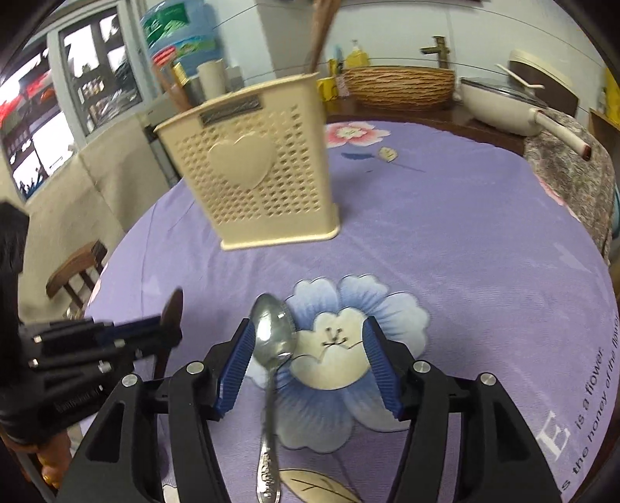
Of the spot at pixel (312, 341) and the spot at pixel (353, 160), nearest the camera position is the spot at pixel (312, 341).
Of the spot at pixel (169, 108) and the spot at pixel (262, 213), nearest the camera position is the spot at pixel (262, 213).
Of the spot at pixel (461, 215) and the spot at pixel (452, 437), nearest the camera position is the spot at pixel (452, 437).
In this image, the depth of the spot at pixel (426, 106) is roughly 52.9 centimetres.
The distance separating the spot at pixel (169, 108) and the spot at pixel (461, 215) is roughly 89.9 centimetres.
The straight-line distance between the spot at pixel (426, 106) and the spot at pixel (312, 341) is 71.4 centimetres.
